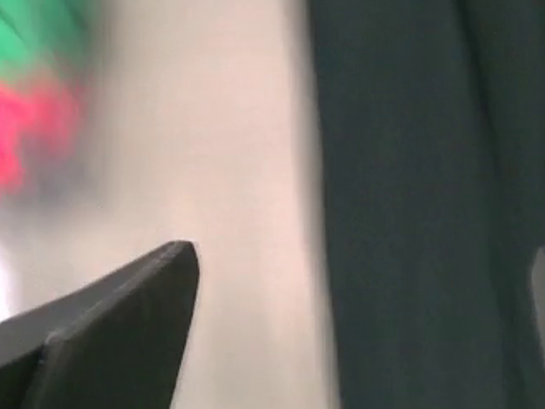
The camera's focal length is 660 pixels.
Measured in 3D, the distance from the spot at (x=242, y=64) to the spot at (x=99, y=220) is 23 centimetres.
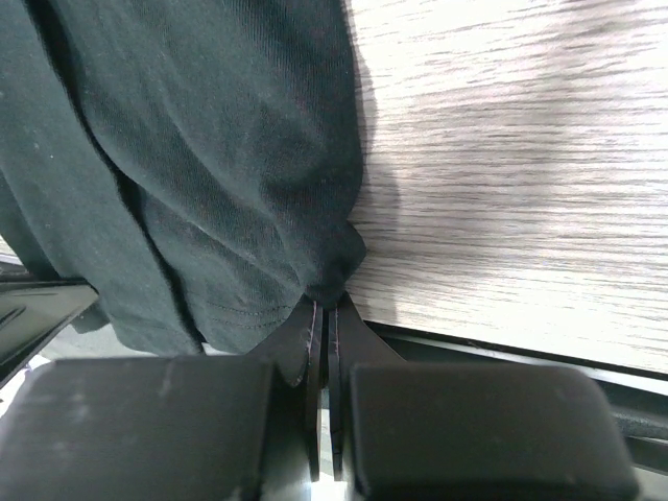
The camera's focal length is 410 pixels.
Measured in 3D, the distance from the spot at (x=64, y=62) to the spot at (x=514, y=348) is 18 centimetres.
